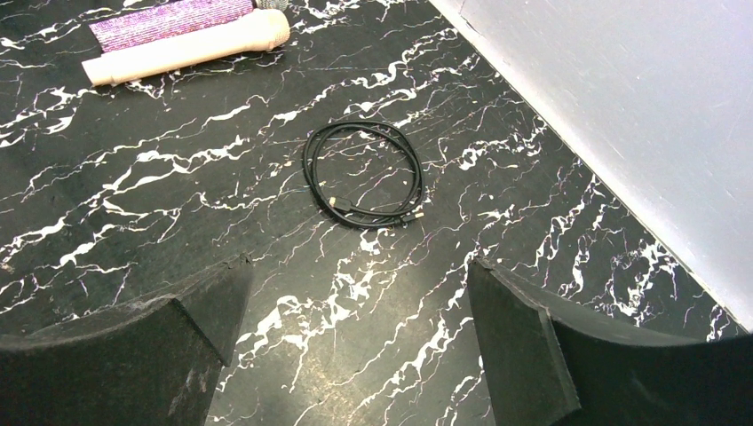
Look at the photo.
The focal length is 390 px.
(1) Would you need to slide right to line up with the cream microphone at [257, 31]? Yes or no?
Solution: no
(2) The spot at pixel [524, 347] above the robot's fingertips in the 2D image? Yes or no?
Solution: no
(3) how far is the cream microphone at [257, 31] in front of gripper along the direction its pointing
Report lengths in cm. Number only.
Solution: 39.9
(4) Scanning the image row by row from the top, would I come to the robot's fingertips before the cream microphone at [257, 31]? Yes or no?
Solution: no
